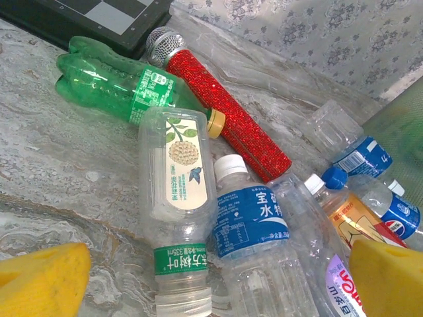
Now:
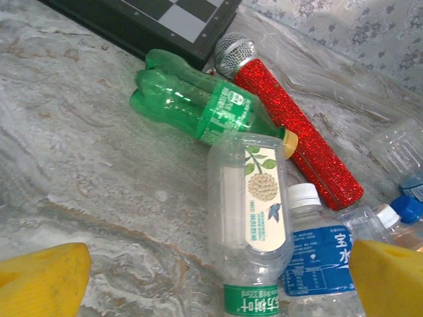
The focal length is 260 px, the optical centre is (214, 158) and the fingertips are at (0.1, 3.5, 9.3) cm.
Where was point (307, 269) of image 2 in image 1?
[231, 226]
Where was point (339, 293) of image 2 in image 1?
[261, 244]
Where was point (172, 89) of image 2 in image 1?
[96, 72]
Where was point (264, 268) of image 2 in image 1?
[187, 226]
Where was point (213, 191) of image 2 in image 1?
[140, 164]
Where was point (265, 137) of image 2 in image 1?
[186, 110]
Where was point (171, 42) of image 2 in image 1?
[98, 33]
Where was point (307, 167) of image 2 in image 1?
[239, 145]
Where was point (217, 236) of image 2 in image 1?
[144, 205]
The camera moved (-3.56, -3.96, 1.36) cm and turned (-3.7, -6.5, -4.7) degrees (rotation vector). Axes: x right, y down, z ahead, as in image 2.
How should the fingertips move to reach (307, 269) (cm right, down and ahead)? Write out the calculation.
In image 1: (231, 226)
Lens distortion: small
Corrected for the turn = (231, 226) rotated by (3.7, 6.5, 4.7) degrees = (255, 211)
Shift in y = 211 - 269 = -58 px
Pixels from centre = 211 - 158 = 53 px
Depth = (focal length * move down - pixels from centre * move ahead) / shift = (260 * (-3.96) - 53 * 1.36) / (-58) = (-1029.6 - 72.08) / (-58) = -1101.68 / (-58) = 19.0 cm
Right of the camera = (x - centre x) * depth / focal length = (307 - 214) * 19.0 / 260 = 6.8 cm
Down from the camera = (y - centre y) * depth / focal length = (269 - 158) * 19.0 / 260 = 8.1 cm
From the fingertips = (right, down, depth) - fingertips = (6.8, 8.1, 19.0) - (0.1, 3.5, 9.3) = (6.7, 4.6, 9.7) cm
Would the fingertips close on that exact spot? no
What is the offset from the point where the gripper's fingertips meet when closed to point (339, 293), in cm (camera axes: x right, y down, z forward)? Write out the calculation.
In image 1: (261, 244)
Lens distortion: small
Corrected for the turn = (261, 244) rotated by (3.7, 6.5, 4.7) degrees = (284, 232)
Shift in y = 232 - 293 = -61 px
Pixels from centre = 232 - 158 = 74 px
Depth = (focal length * move down - pixels from centre * move ahead) / shift = (260 * (-3.96) - 74 * 1.36) / (-61) = (-1029.6 - 100.64) / (-61) = -1130.24 / (-61) = 18.5 cm
Right of the camera = (x - centre x) * depth / focal length = (339 - 214) * 18.5 / 260 = 8.9 cm
Down from the camera = (y - centre y) * depth / focal length = (293 - 158) * 18.5 / 260 = 9.6 cm
From the fingertips = (right, down, depth) - fingertips = (8.9, 9.6, 18.5) - (0.1, 3.5, 9.3) = (8.8, 6.1, 9.2) cm
Would the fingertips close on that exact spot? no
